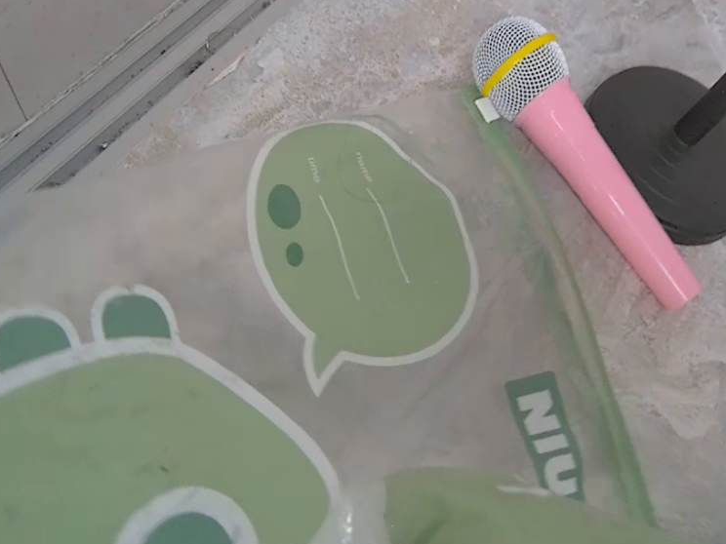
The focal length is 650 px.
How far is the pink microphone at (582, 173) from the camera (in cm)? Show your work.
Real span ≈ 15.9 cm
Edge pixels: (495, 25), (650, 289)
Span in pixels = √((650 - 495)² + (289 - 25)²) = 306 px
Depth = focal length × real span / span in pixels = 650 × 15.9 / 306 = 33.8 cm
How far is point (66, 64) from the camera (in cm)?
36.2
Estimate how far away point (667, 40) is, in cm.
44.6
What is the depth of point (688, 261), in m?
0.37
